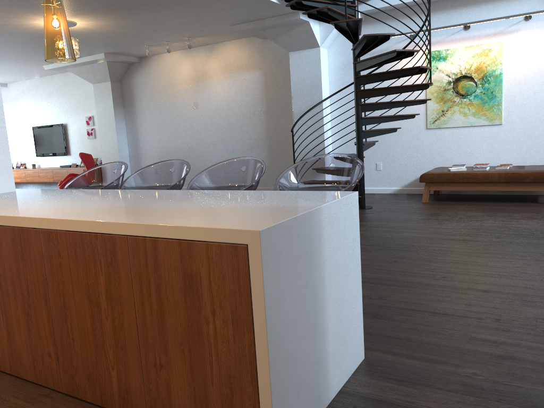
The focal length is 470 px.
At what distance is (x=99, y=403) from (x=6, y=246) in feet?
2.87

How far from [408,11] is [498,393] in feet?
22.3

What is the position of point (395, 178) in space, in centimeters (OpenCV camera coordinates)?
(210, -44, 801)

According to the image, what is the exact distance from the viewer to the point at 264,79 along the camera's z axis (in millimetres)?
8987

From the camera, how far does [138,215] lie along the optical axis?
198 cm

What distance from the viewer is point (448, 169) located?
695 cm

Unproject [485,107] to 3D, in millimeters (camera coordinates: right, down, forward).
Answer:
(3236, -1467, 7129)

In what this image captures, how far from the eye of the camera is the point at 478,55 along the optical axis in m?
7.07

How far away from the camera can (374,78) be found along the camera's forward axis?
6335 mm

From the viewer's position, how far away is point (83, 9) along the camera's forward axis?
21.1ft

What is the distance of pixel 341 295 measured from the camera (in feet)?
6.96

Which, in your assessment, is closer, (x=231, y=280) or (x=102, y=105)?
(x=231, y=280)

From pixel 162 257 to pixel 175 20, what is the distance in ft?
21.4

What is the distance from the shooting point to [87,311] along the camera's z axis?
204 cm

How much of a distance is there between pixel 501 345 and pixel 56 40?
274 cm

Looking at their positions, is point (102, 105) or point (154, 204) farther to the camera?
point (102, 105)

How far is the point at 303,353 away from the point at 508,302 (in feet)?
6.03

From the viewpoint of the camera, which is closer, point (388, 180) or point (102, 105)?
point (388, 180)

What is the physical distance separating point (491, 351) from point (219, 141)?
7963 mm

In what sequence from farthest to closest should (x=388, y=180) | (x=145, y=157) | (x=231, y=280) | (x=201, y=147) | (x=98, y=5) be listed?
(x=145, y=157) > (x=201, y=147) > (x=388, y=180) > (x=98, y=5) > (x=231, y=280)

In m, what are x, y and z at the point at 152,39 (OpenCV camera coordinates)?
(-2.18, -3.01, 8.60)

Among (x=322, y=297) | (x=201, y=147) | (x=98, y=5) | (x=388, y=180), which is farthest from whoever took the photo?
(x=201, y=147)

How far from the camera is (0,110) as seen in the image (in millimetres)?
3399
